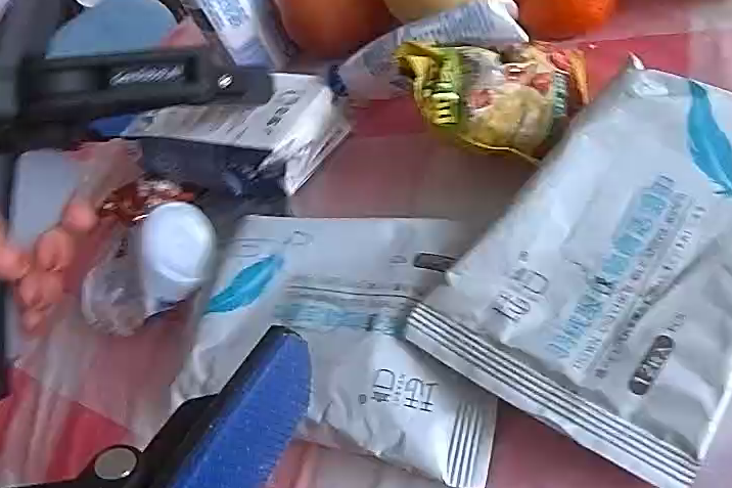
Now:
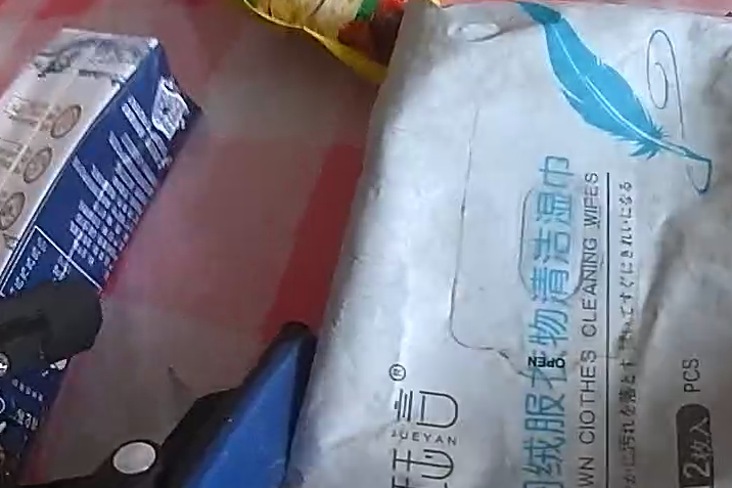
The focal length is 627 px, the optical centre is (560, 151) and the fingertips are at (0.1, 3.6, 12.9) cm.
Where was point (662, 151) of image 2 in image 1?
out of view
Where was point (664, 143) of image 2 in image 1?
out of view
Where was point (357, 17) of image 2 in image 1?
[546, 138]
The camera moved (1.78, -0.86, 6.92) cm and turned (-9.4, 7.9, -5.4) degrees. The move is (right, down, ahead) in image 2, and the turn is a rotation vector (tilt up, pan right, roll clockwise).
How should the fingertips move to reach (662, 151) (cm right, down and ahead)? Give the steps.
In image 1: out of view, so can't triangulate
Depth by eye: about 12.4 cm
Right of the camera = (x - centre x) * depth / focal length = (662 - 560) * 12.4 / 627 = 2.0 cm
Down from the camera = (y - centre y) * depth / focal length = (151 - 151) * 12.4 / 627 = 0.0 cm
Offset = (right, down, depth) - fingertips = (2.0, 0.0, 12.4) - (0.1, 3.6, 12.9) = (1.9, -3.6, -0.5) cm
Would closing now pinch that exact spot? no
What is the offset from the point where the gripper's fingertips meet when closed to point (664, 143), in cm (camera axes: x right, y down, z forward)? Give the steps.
In image 1: out of view, so can't triangulate
Depth by eye: about 12.5 cm
Right of the camera = (x - centre x) * depth / focal length = (664 - 560) * 12.5 / 627 = 2.1 cm
Down from the camera = (y - centre y) * depth / focal length = (143 - 151) * 12.5 / 627 = -0.2 cm
Offset = (right, down, depth) - fingertips = (2.1, -0.2, 12.5) - (0.1, 3.6, 12.9) = (2.0, -3.8, -0.4) cm
Would closing now pinch that exact spot? no
